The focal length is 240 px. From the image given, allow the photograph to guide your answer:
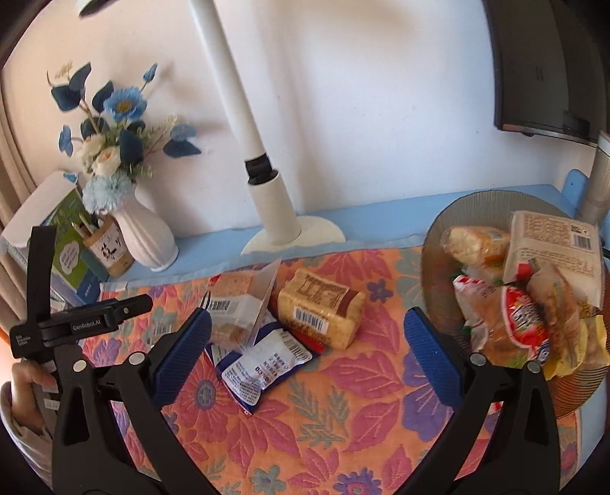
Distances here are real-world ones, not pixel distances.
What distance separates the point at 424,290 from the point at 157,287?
404 millimetres

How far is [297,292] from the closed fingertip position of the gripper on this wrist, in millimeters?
79

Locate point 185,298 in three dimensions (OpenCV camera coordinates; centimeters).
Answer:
(-18.2, 8.4, 32.0)

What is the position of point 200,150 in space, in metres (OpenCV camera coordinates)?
(-0.168, -0.150, 0.330)

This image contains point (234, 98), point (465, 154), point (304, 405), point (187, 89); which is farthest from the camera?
point (465, 154)

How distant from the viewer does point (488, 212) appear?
0.758 feet

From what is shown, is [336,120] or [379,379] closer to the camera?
[379,379]

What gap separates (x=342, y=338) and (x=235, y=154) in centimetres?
30.1

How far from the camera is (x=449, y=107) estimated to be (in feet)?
0.855

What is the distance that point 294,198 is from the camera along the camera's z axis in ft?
1.291

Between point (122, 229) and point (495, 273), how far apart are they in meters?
0.545

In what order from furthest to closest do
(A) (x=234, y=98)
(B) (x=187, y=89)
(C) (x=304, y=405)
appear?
(B) (x=187, y=89)
(A) (x=234, y=98)
(C) (x=304, y=405)

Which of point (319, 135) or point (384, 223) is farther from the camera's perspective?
point (384, 223)

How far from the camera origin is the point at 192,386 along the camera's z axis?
217mm

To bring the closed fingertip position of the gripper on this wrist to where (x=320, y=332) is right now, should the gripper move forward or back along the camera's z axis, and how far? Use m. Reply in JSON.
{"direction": "forward", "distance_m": 0.083}

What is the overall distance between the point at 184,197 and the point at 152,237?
9.7cm

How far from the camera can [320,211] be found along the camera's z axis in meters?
0.409

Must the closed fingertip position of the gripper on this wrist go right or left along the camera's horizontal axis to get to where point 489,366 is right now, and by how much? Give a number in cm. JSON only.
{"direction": "right", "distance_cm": 6.3}

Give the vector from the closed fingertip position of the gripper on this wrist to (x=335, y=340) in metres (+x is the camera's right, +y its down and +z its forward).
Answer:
(0.028, 0.057, 0.081)

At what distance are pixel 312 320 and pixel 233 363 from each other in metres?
0.090

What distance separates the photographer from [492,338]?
12.4 centimetres

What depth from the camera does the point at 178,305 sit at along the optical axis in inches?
12.32

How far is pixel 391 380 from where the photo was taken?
7.21 inches

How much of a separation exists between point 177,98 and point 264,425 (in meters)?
0.434

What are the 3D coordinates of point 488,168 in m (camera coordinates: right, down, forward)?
(0.339, -0.138, 0.319)

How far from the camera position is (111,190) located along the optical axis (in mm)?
257

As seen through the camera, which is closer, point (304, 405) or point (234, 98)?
point (304, 405)
